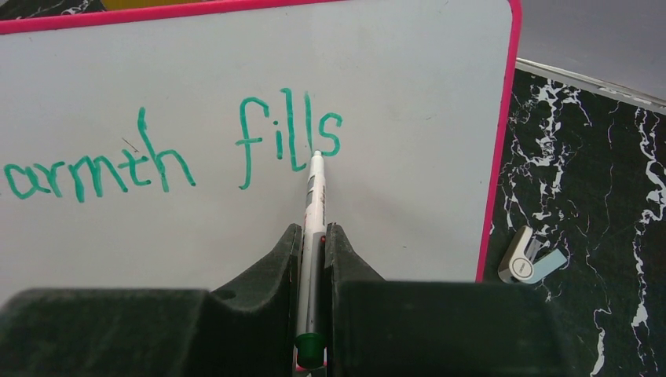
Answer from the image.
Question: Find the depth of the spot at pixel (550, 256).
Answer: 35.5cm.

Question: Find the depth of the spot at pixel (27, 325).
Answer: 3.1cm.

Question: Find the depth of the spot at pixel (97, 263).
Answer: 23.3cm.

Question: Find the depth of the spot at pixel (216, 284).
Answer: 24.8cm.

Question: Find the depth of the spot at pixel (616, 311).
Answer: 35.5cm.

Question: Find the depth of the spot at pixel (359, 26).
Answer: 18.7cm.

